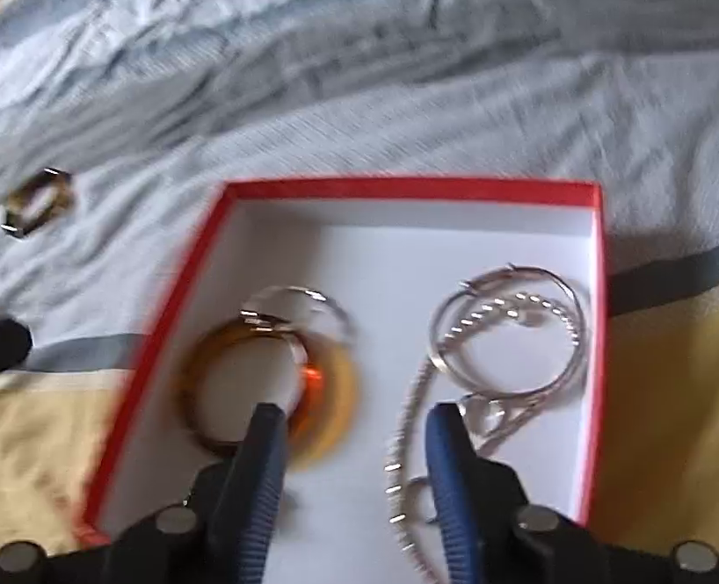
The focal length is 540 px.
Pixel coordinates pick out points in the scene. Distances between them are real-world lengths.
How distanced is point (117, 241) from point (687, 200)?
0.368 m

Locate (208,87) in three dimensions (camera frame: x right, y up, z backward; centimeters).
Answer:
(-14.0, 18.9, -46.1)

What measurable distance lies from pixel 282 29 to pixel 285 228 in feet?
0.981

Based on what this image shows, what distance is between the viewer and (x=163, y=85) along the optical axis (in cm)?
49.6

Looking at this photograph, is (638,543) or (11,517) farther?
(11,517)

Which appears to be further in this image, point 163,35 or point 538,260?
point 163,35

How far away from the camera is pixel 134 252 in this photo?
349 millimetres

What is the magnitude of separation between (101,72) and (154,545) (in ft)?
2.160

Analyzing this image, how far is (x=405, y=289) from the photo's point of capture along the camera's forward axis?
0.270 metres

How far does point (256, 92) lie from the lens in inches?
16.83

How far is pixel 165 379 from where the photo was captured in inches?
10.26

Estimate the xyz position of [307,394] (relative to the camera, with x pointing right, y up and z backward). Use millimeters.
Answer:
(-25, -48, -251)

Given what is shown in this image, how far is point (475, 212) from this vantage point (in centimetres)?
26.5

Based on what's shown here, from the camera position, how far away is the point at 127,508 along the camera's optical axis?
22.9cm

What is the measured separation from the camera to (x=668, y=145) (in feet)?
0.893

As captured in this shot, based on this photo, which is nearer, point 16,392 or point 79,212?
point 16,392

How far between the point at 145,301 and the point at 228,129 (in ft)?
0.537
